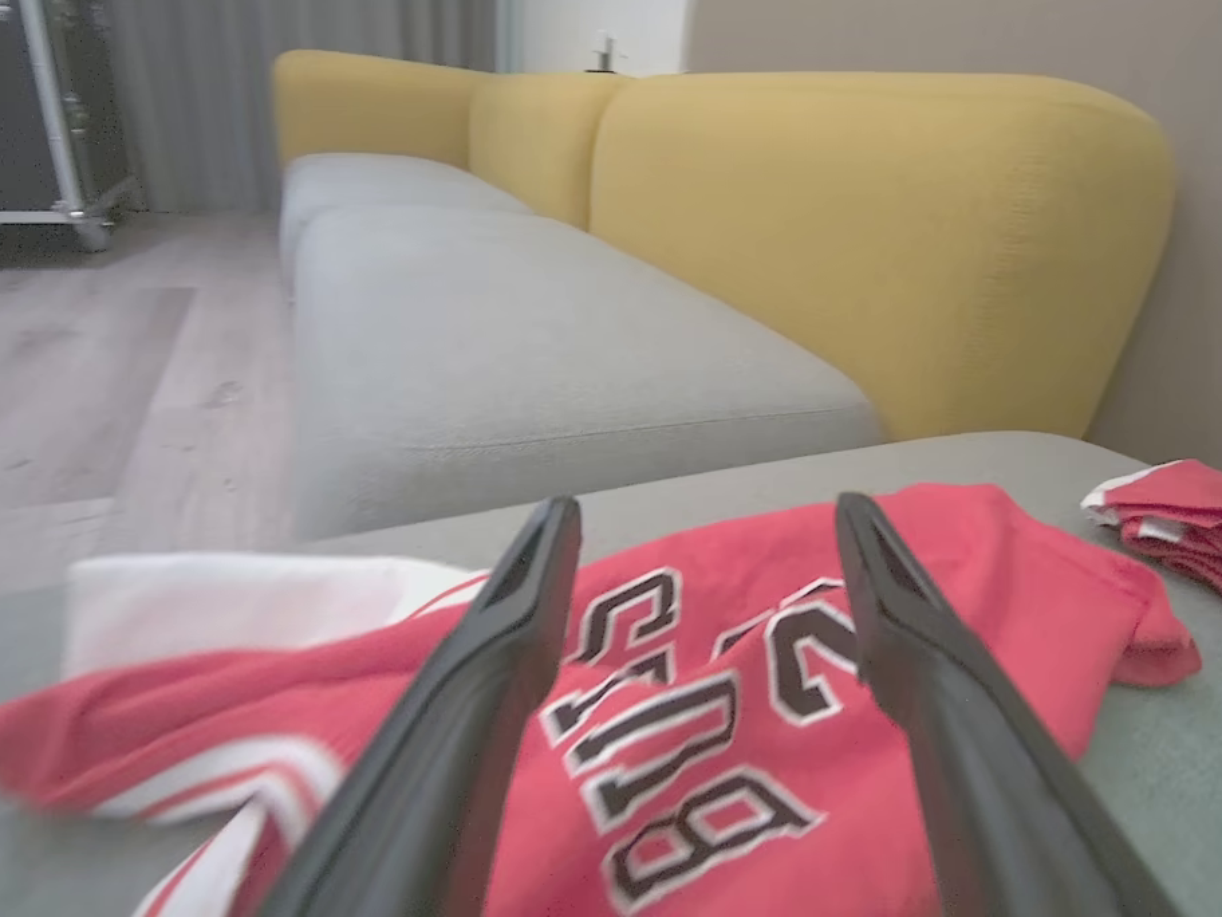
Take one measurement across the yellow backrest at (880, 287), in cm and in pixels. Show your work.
Actual size ≈ 42.5 cm
Edge pixels: (880, 74), (880, 416)
Size in pixels = 416 − 74 = 342 px
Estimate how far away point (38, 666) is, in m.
0.222
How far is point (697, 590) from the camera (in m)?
0.250
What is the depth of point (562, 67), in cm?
234.1
